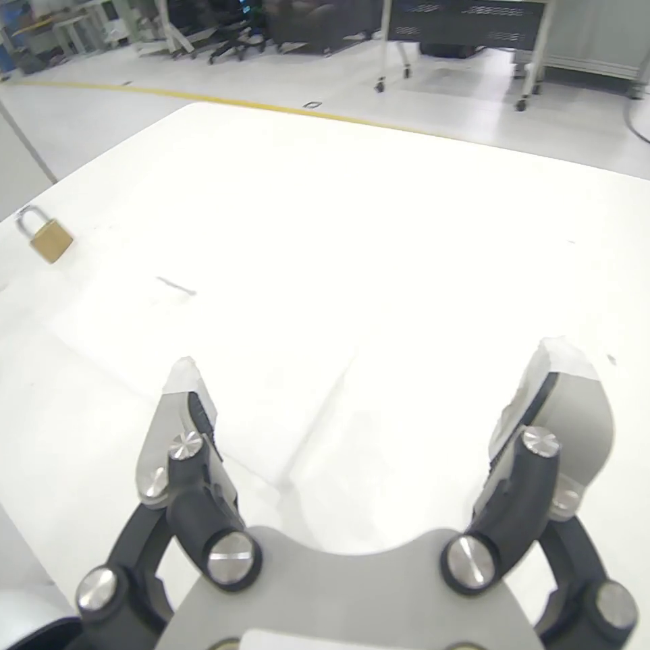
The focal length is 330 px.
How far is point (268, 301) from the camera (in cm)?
29.5
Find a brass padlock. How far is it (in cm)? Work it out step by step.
Pixel: (50, 241)
Endpoints: (30, 243), (54, 219)
Span in pixels = √((54 − 30)² + (243 − 219)²) = 34 px
Physical span ≈ 3.9 cm
Distance from the camera = focal length × physical span ÷ span in pixels = 330 × 3.9 ÷ 34 = 37.9 cm
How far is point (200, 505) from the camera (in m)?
0.07
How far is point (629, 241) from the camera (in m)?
0.29
